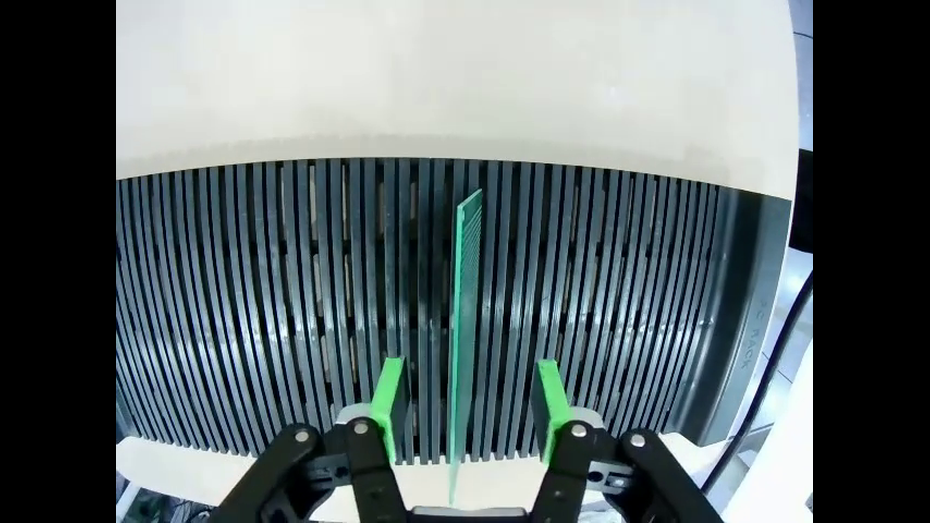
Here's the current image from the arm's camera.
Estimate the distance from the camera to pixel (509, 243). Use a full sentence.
The camera sees pixel (509, 243) at a depth of 19.3cm.
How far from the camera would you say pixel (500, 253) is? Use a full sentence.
Measured from the camera, pixel (500, 253) is 18.9cm away.
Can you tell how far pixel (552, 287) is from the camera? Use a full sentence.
From the look of it, pixel (552, 287) is 20.1cm from the camera.
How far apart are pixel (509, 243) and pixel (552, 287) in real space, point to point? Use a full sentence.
A straight line from pixel (509, 243) to pixel (552, 287) would be 3.3cm long.
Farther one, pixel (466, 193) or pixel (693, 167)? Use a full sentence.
In terms of distance to the camera, between pixel (466, 193) and pixel (693, 167) the larger belongs to pixel (693, 167).
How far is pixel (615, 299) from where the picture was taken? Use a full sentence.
In this image, the depth of pixel (615, 299) is roughly 20.5cm.
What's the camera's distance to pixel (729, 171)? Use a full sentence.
Pixel (729, 171) lies at roughly 21.6cm from the camera.
